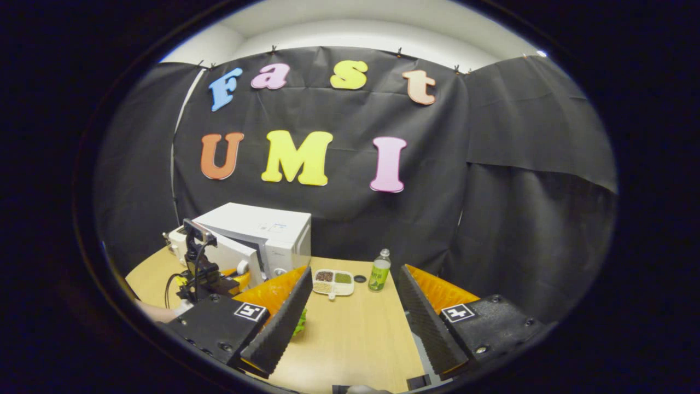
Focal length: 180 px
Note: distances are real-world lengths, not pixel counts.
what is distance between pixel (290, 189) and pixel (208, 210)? ~615 millimetres
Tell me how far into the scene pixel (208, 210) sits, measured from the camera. ~830 millimetres
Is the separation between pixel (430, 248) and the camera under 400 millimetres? no
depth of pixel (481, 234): ~666 millimetres
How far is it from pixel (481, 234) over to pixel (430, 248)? ~320 millimetres
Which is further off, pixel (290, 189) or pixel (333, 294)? pixel (290, 189)
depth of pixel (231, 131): ~734 millimetres
